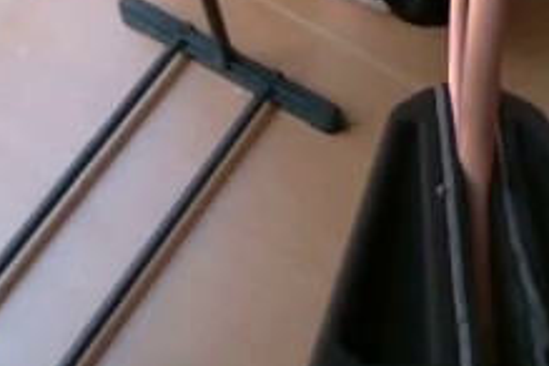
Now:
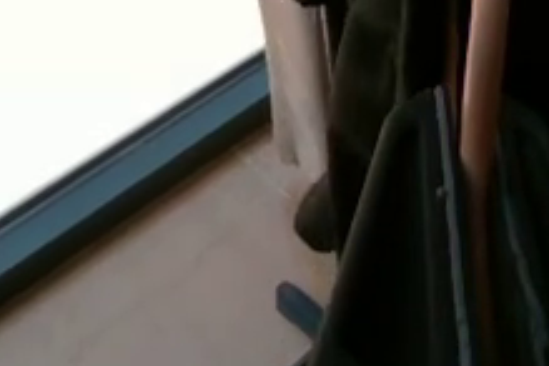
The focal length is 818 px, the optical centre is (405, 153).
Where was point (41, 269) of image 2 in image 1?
out of view
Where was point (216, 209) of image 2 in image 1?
out of view
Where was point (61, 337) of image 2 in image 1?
out of view
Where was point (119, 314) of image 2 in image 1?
out of view
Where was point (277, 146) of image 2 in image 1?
out of view
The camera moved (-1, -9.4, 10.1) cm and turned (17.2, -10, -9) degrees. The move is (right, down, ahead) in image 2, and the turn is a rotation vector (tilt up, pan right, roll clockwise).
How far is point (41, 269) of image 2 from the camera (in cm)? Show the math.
In image 1: out of view, so can't triangulate
Depth: about 127.2 cm
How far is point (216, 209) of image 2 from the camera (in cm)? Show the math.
In image 1: out of view, so can't triangulate
Depth: about 135.9 cm
